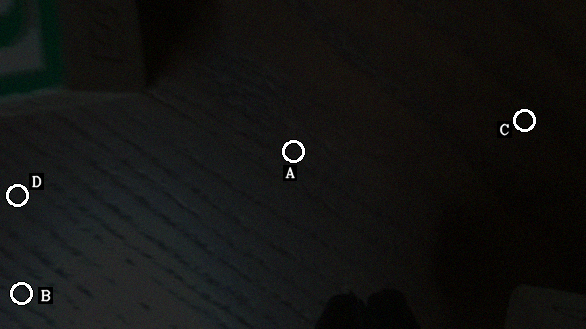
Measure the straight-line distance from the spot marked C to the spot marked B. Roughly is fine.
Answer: 4 inches.
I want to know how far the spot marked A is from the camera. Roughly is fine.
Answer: 5 inches.
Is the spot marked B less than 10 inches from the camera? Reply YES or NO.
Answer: YES.
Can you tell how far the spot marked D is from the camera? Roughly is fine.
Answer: 5 inches.
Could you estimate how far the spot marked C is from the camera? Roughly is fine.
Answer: 5 inches.
